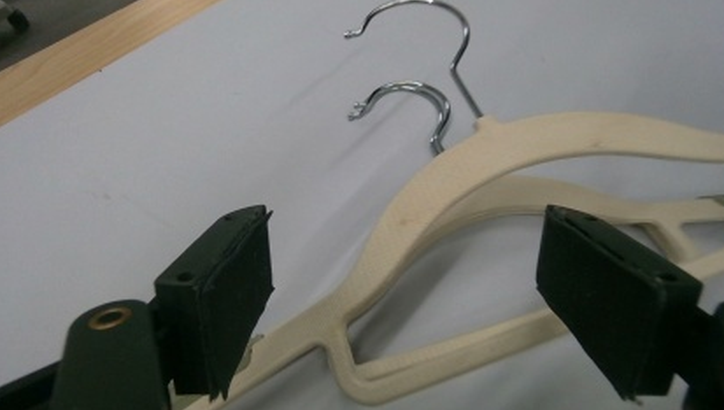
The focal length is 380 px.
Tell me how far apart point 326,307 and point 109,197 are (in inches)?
5.26

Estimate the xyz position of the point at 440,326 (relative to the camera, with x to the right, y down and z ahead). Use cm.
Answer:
(3.2, 5.0, 15.6)

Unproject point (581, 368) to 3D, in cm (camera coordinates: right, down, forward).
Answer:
(8.5, 6.3, 14.5)

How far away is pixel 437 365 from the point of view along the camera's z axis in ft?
0.484

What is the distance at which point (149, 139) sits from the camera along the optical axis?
22.0 cm

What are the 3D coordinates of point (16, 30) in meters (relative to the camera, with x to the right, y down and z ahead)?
(-1.201, -0.607, 1.331)

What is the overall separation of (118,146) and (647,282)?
247 mm

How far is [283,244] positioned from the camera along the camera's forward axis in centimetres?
18.0

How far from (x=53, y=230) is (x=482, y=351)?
21.1 centimetres

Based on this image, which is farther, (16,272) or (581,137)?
(16,272)

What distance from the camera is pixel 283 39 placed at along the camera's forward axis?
0.860 ft

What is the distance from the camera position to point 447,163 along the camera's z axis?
13.4cm

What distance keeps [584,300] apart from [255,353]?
4.71 inches

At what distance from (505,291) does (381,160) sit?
0.090 m

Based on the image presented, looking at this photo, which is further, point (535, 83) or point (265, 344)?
point (535, 83)

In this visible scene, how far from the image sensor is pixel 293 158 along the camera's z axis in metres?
0.207

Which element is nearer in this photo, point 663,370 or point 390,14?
point 663,370

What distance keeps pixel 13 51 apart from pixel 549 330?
1761 millimetres

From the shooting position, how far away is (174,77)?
24.6 centimetres

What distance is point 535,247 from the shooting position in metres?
0.172

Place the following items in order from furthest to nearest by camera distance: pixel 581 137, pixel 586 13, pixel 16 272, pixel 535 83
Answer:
1. pixel 586 13
2. pixel 535 83
3. pixel 16 272
4. pixel 581 137

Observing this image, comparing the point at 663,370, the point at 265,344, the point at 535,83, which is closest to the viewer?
the point at 663,370

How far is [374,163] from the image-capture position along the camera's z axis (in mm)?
202
